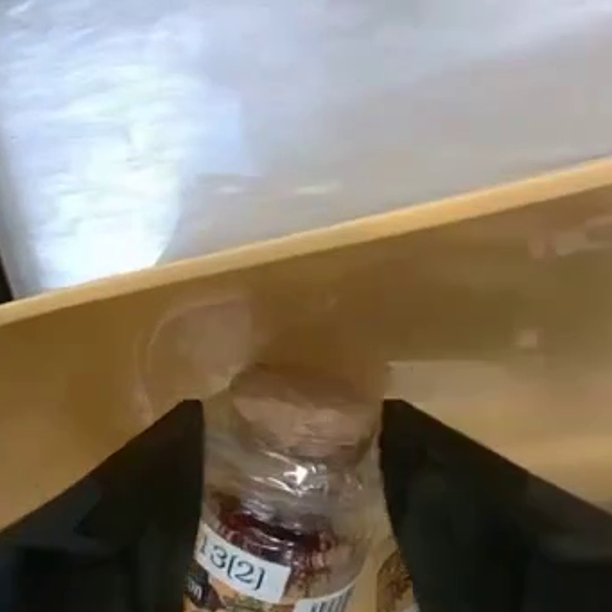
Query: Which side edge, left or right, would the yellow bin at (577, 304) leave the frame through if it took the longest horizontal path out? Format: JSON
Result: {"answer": "left"}
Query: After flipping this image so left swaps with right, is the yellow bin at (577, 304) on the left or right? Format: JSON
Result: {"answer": "left"}
